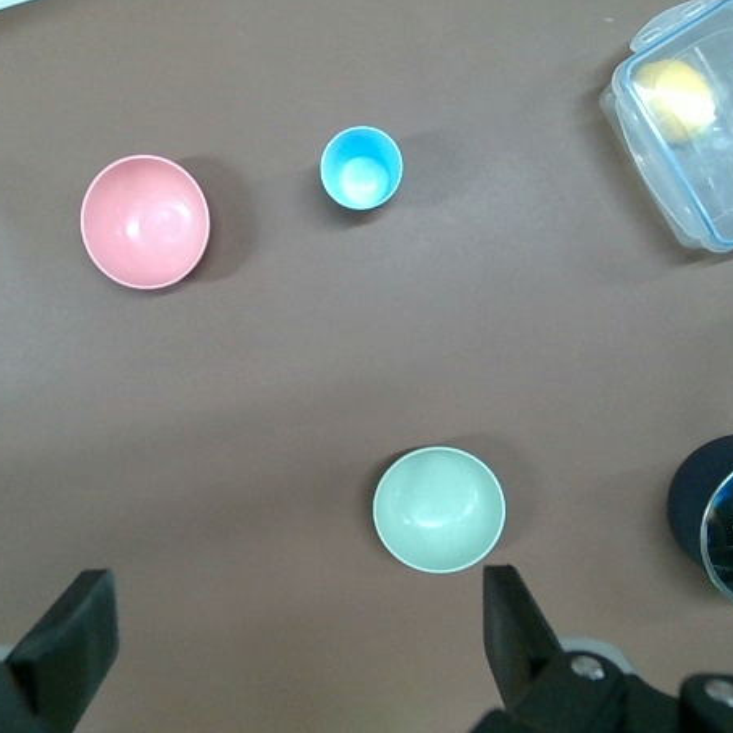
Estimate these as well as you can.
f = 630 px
The true width of the blue bowl @ (x=362, y=163) is 7.8 centimetres.
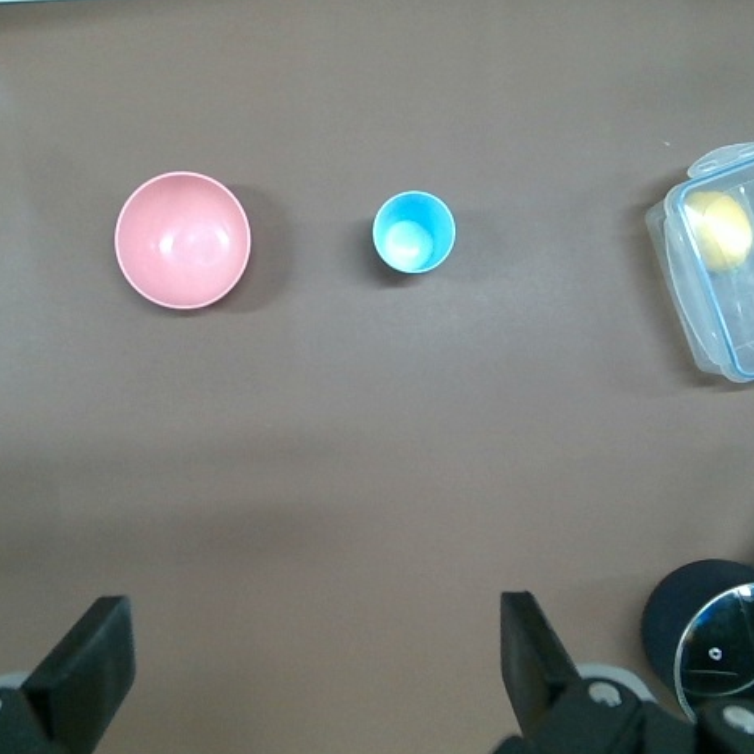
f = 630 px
The true width of the bowl @ (x=183, y=226) is 13.4 centimetres.
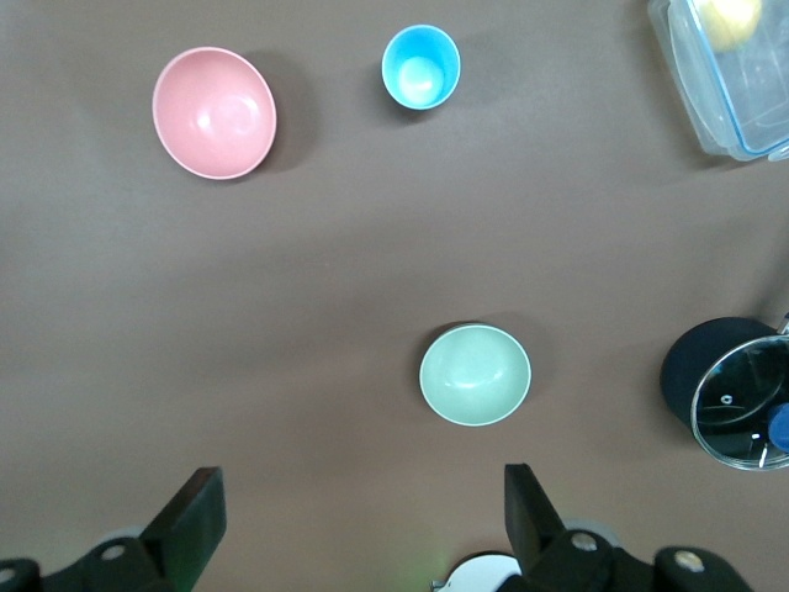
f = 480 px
The true width of the green bowl @ (x=475, y=373) is 13.6 centimetres.
